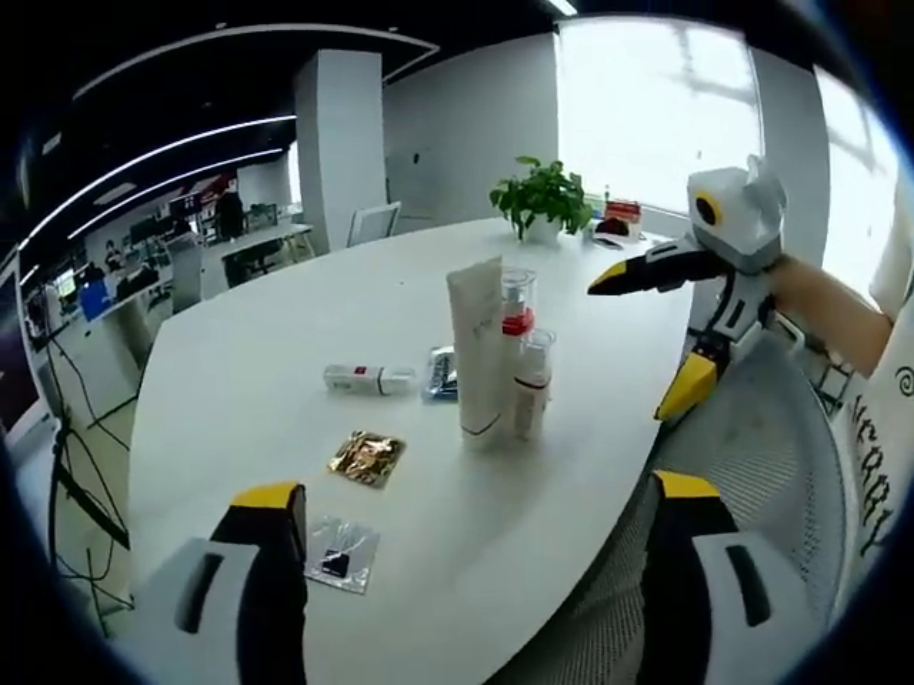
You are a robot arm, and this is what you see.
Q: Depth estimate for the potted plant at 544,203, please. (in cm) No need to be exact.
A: 95 cm.
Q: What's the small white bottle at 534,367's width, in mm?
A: 32 mm.
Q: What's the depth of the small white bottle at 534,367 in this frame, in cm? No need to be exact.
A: 25 cm.
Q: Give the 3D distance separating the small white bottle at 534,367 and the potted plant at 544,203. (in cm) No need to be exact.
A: 89 cm.
